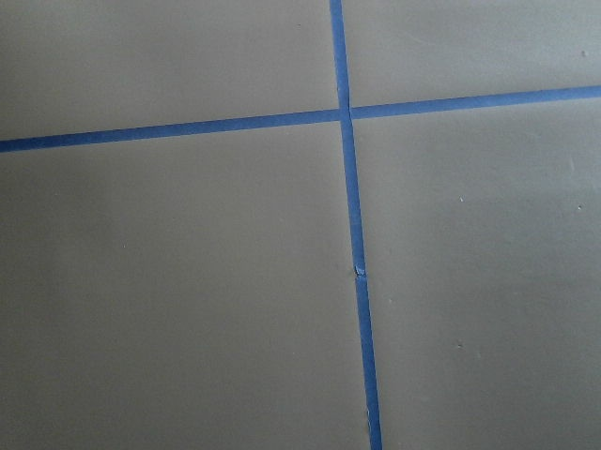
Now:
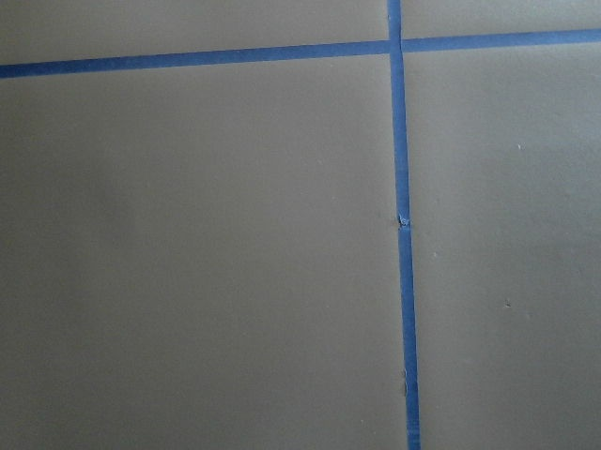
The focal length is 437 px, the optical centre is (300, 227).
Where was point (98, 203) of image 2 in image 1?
[78, 265]
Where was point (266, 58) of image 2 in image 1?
[229, 128]
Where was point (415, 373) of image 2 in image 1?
[377, 412]
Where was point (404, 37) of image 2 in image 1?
[352, 106]
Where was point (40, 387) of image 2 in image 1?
[27, 438]
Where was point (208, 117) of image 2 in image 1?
[177, 183]
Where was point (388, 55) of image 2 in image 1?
[339, 122]
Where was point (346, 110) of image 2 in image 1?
[303, 172]
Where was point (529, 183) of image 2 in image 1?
[472, 232]
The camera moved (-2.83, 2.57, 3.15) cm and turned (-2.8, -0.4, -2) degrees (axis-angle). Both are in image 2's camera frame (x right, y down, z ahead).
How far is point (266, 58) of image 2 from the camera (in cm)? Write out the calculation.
In image 1: (229, 128)
Lens distortion: small
Without the rotation = (229, 128) rotated by (2.8, 0.4, 2) degrees = (235, 103)
Shift in y = 103 − 58 = 45 px
Pixels from centre = 103 − 227 = -124 px
Depth = (focal length × move down − pixels from centre × move ahead) / shift = (437 × 2.57 − (-124) × 3.15) / 45 = (1123.09 − (-390.6)) / 45 = 1513.69 / 45 = 33.6 cm
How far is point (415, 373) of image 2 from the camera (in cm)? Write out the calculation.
In image 1: (377, 412)
Lens distortion: small
Without the rotation = (377, 412) rotated by (2.8, 0.4, 2) degrees = (373, 390)
Shift in x = 373 − 415 = -42 px
Pixels from centre = 373 − 300 = 73 px
Depth = (focal length × move right − pixels from centre × move ahead) / shift = (437 × (-2.83) − 73 × 3.15) / (-42) = (-1236.71 − 229.95) / (-42) = -1466.66 / (-42) = 34.9 cm
